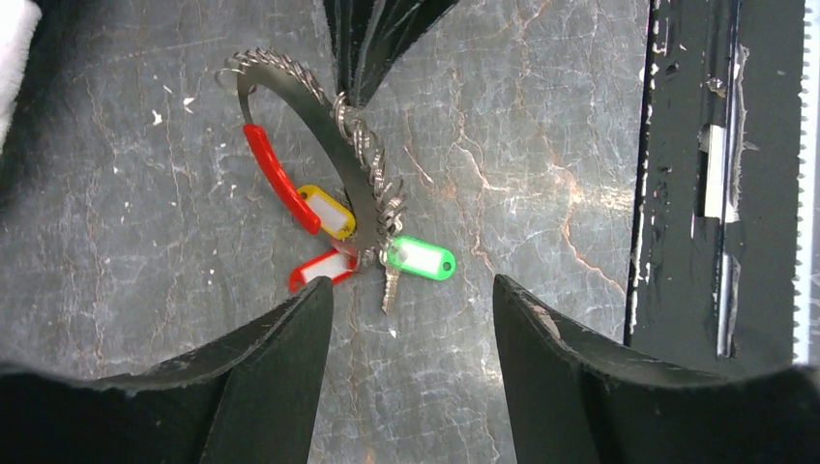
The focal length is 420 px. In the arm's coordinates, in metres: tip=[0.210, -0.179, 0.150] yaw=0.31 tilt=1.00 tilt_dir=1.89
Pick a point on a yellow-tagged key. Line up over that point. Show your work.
Yellow-tagged key: at (336, 217)
Spot straight below the gripper: (416, 284)
Error right in the picture ≈ -0.054 m
Error up in the picture ≈ 0.046 m
Picture right, in the arm's axes = (cos(yaw), sin(yaw)) = (cos(0.31), sin(0.31)) = (0.952, 0.305)
Picture up, in the arm's axes = (-sin(yaw), cos(yaw)) = (-0.305, 0.952)
Move = error right × picture right + error up × picture up = -0.054 × (0.952, 0.305) + 0.046 × (-0.305, 0.952) = (-0.065, 0.027) m
Target = tip + move = (0.210, -0.179) + (-0.065, 0.027) = (0.145, -0.152) m
Distance to move = √((-0.065)² + 0.027²) = 0.070 m
Lined up already (within 0.02 m)? 0.070 ≥ 0.02, so no
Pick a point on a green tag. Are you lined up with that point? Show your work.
Green tag: at (425, 260)
Spot straight below the gripper: (416, 284)
Error right in the picture ≈ 0.006 m
Error up in the picture ≈ 0.017 m
Picture right, in the arm's axes = (cos(yaw), sin(yaw)) = (cos(0.31), sin(0.31)) = (0.952, 0.305)
Picture up, in the arm's axes = (-sin(yaw), cos(yaw)) = (-0.305, 0.952)
Move = error right × picture right + error up × picture up = 0.006 × (0.952, 0.305) + 0.017 × (-0.305, 0.952) = (0.001, 0.018) m
Target = tip + move = (0.210, -0.179) + (0.001, 0.018) = (0.211, -0.161) m
Distance to move = √(0.001² + 0.018²) = 0.018 m
Lined up (within 0.02 m)? 0.018 < 0.02, so yes
